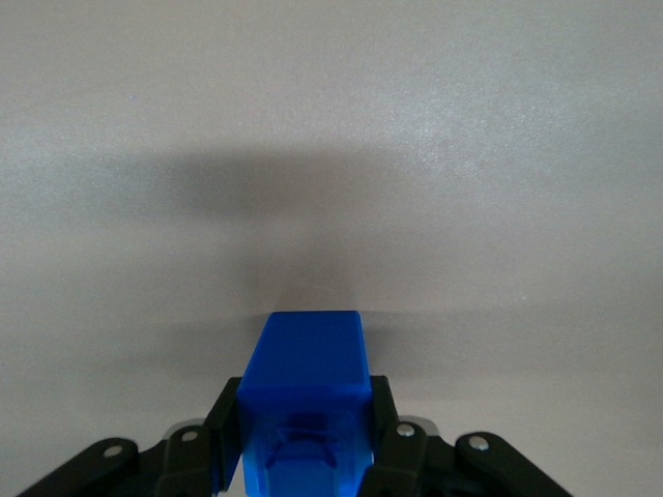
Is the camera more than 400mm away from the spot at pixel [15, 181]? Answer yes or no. No
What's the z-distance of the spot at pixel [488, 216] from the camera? 184mm
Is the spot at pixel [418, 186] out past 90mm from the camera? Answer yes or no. Yes
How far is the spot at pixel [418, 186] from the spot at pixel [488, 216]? 36mm
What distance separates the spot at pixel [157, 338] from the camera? 203mm
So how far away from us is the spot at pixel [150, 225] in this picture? 190mm
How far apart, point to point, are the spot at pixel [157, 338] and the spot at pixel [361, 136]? 142mm
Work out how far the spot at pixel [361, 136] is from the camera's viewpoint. 178mm
